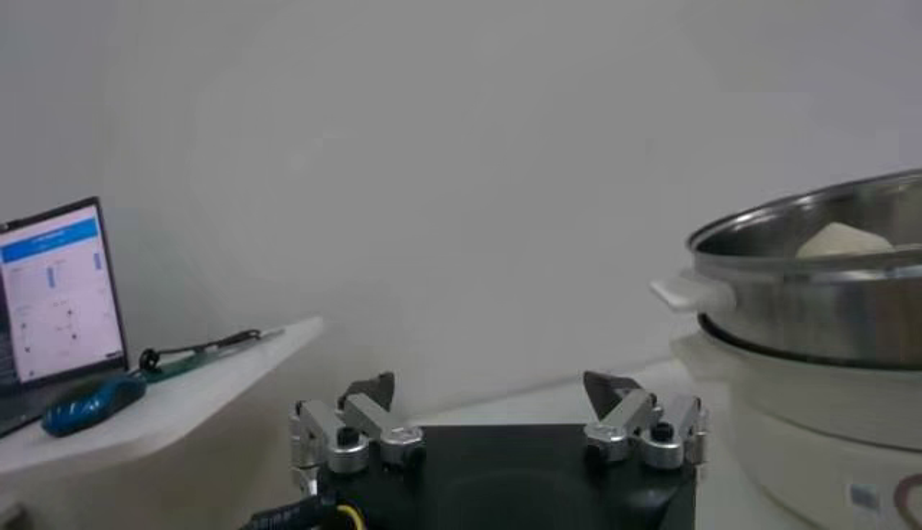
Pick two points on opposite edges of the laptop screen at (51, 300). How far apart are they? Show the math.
Real size ≈ 24.1 cm
Endpoints: (35, 215), (65, 376)
Apparent size = √((65 − 35)² + (376 − 215)²) = 164 px
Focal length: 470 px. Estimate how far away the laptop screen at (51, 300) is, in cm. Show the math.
Depth = focal length × real size / apparent size = 470 × 24.1 / 164 = 69.1 cm
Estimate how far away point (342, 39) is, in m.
0.71
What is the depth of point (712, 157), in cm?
66.8
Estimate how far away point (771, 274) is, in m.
0.31
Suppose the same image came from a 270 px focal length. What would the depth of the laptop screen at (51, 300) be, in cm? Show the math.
Depth = focal length × real size / apparent size = 270 × 24.1 / 164 = 39.7 cm
